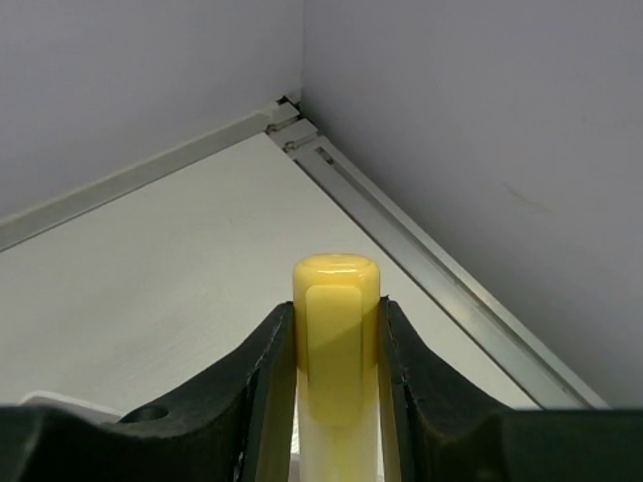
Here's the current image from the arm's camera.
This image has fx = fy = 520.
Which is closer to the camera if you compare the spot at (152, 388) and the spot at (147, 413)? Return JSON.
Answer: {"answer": "spot at (147, 413)"}
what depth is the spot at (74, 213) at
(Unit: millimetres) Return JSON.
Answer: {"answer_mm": 421}
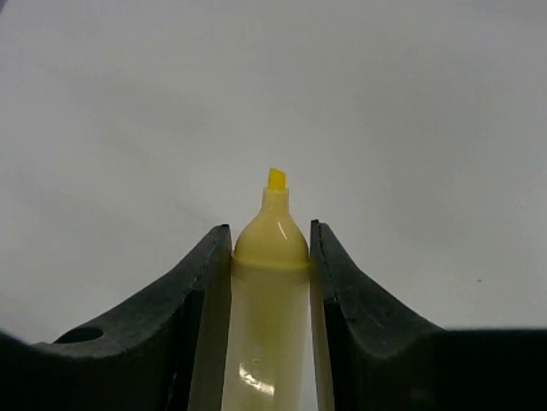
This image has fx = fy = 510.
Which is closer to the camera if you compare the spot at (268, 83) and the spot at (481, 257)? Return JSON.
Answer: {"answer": "spot at (481, 257)"}
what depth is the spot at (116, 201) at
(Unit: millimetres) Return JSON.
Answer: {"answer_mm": 402}
